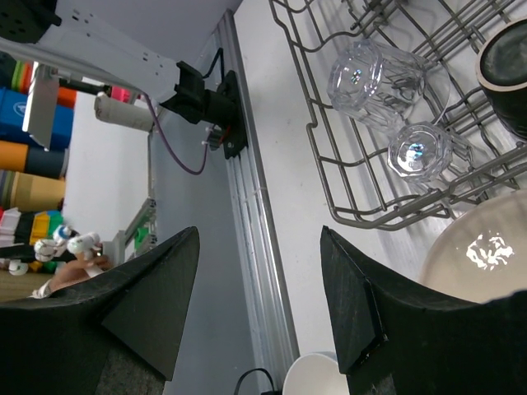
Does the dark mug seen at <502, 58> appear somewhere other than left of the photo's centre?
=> yes
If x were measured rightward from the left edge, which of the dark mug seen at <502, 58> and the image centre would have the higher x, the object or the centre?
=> the object
